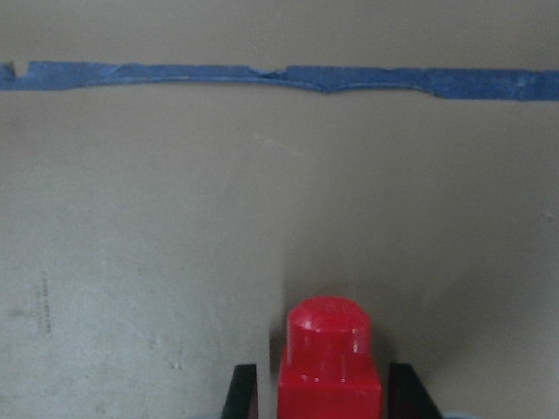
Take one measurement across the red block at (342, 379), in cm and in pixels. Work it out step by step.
Actual span ≈ 2.9 cm
Edge pixels: (279, 378), (378, 380)
Span in the image = √((378 - 279)² + (380 - 378)²) = 99 px
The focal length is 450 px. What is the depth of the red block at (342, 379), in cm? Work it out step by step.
Depth = focal length · actual span / span in the image = 450 · 2.9 / 99 = 13.2 cm
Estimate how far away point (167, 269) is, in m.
0.16
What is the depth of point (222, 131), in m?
0.16
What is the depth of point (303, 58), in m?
0.15
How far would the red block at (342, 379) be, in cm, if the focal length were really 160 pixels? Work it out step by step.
Depth = focal length · actual span / span in the image = 160 · 2.9 / 99 = 4.7 cm
